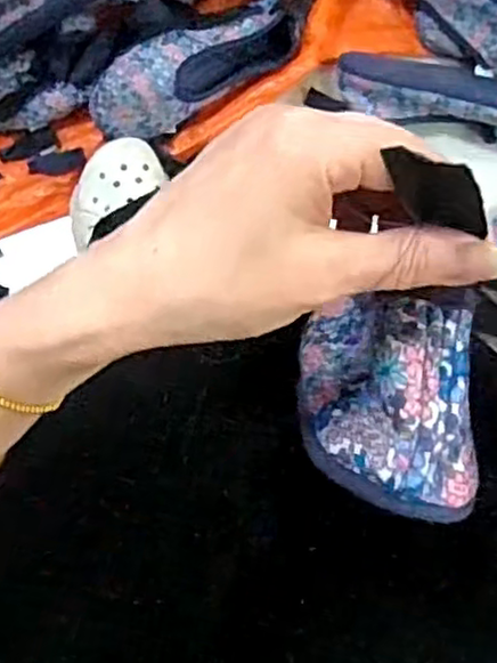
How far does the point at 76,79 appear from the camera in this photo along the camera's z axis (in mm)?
839

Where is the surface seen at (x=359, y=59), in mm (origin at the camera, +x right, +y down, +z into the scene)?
(126, -310, 884)

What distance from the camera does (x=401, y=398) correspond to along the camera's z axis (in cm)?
27.5

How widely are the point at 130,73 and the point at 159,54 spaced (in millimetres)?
37

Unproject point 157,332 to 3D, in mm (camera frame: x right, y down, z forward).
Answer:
(-28, 0, 237)

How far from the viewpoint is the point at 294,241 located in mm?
232

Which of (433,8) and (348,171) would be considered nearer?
(348,171)

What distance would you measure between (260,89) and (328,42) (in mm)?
112

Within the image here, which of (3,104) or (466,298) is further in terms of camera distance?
(3,104)

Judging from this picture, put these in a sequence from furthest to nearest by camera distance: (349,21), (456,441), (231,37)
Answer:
(349,21), (231,37), (456,441)

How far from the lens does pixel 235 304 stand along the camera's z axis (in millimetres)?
236

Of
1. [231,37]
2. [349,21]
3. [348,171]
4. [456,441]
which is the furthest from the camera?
[349,21]

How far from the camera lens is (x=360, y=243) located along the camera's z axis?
24.3 centimetres

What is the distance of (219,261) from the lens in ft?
0.753

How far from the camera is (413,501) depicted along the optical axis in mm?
271

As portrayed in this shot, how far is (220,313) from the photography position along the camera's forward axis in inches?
9.33

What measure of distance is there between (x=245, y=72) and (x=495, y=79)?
0.286 meters

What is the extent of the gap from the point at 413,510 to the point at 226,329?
0.303 feet

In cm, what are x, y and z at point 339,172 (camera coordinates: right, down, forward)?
(2.6, -4.7, 23.0)

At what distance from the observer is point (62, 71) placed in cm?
83.5

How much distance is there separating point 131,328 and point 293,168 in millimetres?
68
